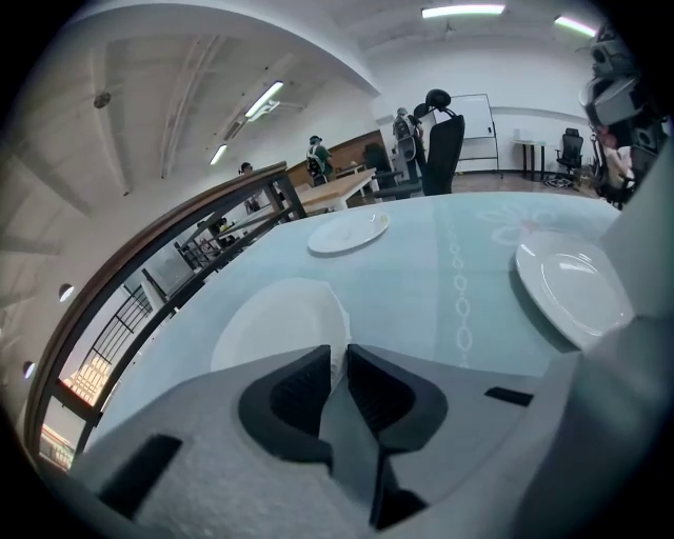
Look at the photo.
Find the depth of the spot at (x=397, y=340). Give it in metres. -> About 0.108 metres
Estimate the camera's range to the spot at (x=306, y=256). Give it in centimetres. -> About 26.9 centimetres
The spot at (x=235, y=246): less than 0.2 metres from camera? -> No
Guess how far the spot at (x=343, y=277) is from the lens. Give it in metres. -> About 0.189 metres
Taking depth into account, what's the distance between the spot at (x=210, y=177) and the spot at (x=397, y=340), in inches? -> About 258.8 inches
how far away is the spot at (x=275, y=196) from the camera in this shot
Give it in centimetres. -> About 81.1 centimetres
